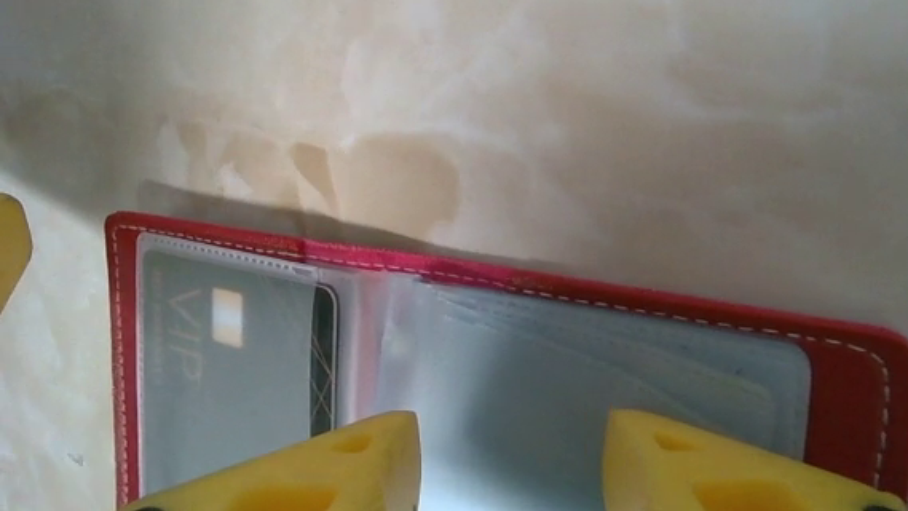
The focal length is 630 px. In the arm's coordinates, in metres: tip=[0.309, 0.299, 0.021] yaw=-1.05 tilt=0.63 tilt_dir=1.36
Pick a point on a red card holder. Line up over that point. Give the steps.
Red card holder: pixel (867, 369)
Where the gripper would land: (548, 416)
Gap right in the picture ≈ 0.046 m
Gap up in the picture ≈ 0.014 m
Picture right, in the arm's axes = (cos(yaw), sin(yaw)) = (cos(-1.05), sin(-1.05)) = (0.498, -0.867)
Picture up, in the arm's axes = (-sin(yaw), cos(yaw)) = (0.867, 0.498)
Move = gap right × picture right + gap up × picture up = 0.046 × (0.498, -0.867) + 0.014 × (0.867, 0.498) = (0.035, -0.033) m
Target = tip + move = (0.309, 0.299) + (0.035, -0.033) = (0.344, 0.266) m
Length of the move = √(0.035² + (-0.033)²) = 0.048 m
Lined up before the move (within 0.02 m)? 0.048 ≥ 0.02, so no
